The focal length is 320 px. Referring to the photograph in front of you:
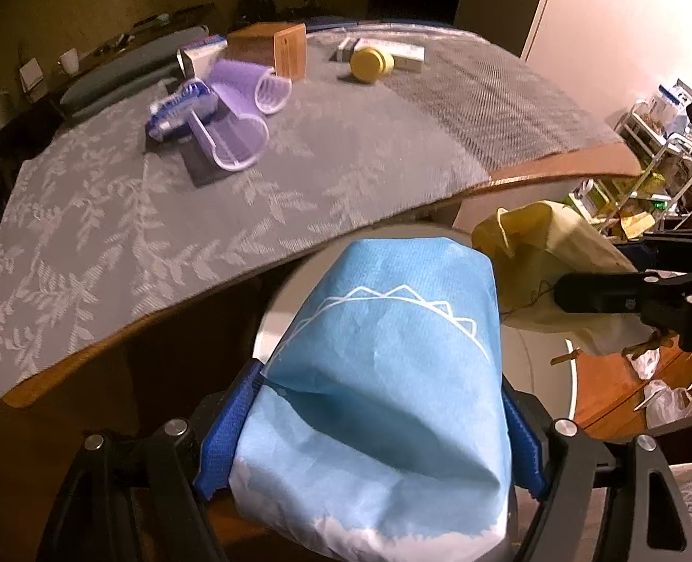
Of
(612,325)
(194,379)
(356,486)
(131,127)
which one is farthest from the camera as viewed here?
(194,379)

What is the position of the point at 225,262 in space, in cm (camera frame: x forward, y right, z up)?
(14.9, -6.0, 1.0)

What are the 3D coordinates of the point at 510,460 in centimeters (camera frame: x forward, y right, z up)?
(6.1, 4.0, -4.5)

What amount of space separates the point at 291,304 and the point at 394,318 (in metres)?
0.190

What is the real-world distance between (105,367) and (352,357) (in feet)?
1.462

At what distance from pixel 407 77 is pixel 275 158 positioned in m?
0.181

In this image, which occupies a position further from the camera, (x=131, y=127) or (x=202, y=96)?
(x=131, y=127)

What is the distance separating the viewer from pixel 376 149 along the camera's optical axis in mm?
196

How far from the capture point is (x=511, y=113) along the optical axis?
0.796 ft

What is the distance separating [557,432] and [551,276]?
0.089 metres

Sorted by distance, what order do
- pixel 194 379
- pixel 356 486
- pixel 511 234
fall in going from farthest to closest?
pixel 194 379
pixel 511 234
pixel 356 486

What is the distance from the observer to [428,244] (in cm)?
10.3

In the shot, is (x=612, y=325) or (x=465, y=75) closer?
(x=612, y=325)

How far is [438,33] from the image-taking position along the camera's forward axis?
374 mm

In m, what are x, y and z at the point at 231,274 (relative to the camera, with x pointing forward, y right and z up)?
(0.146, -0.055, 0.003)

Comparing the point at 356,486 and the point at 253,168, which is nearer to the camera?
the point at 356,486

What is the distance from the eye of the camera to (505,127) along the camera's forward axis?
0.227m

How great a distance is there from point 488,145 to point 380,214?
122 mm

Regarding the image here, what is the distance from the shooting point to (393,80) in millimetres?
258

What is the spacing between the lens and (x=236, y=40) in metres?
0.204

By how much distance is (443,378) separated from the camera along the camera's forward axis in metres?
0.069

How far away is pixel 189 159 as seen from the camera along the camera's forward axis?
193 millimetres

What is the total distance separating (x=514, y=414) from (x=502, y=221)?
11.3 cm
